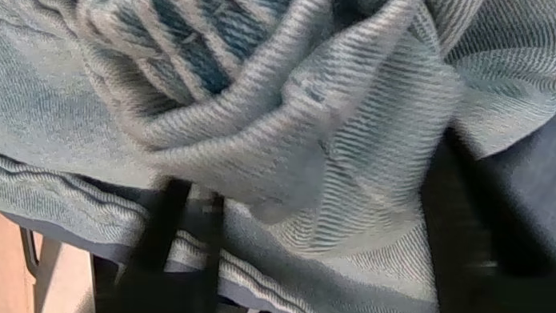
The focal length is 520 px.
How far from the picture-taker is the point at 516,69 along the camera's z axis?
0.110 metres

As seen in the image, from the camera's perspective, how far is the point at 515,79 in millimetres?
111

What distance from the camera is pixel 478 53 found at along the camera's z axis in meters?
0.112

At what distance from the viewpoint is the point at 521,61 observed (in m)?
0.109

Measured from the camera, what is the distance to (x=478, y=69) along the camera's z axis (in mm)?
111
